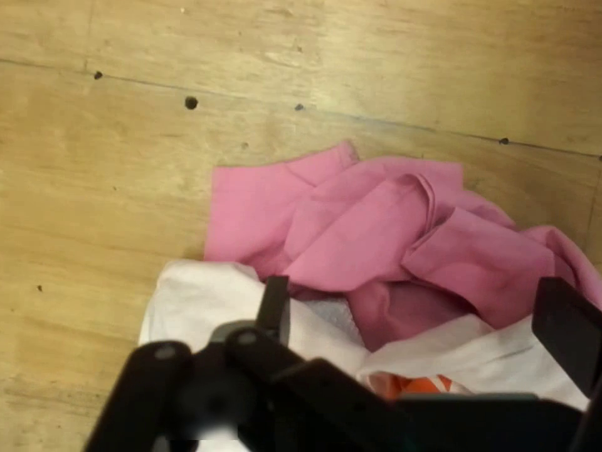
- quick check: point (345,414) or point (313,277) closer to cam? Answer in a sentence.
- When point (345,414) and point (313,277) are compared by distance to the camera, the closer is point (345,414).
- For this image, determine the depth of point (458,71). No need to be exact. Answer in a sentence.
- From the viewpoint of this photo, point (458,71) is 12 in away.
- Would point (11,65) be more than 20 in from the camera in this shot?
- nope
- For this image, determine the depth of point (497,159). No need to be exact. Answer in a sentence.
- The z-distance from the camera to point (497,159) is 12 in.
